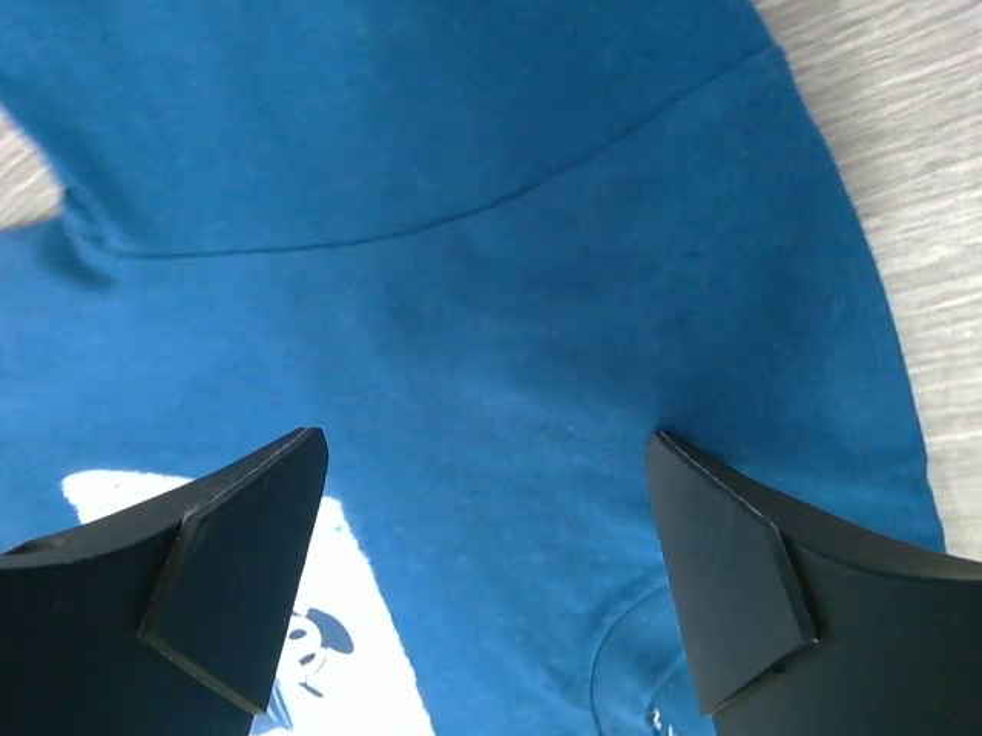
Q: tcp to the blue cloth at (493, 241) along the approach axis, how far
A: 1.4 in
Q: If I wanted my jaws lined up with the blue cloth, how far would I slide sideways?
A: right: 0.1 in
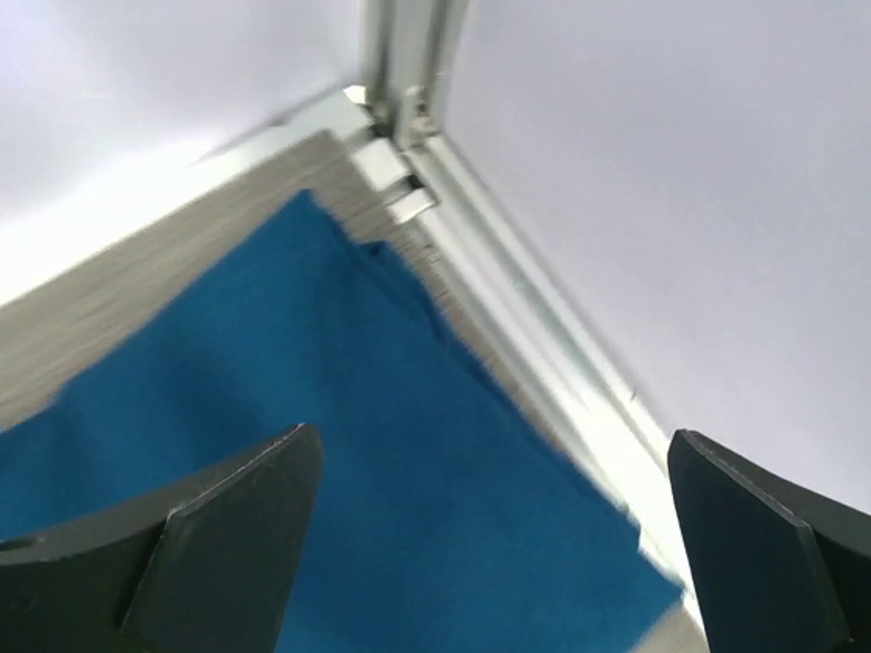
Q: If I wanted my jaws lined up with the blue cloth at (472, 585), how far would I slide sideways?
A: left: 0.3 in
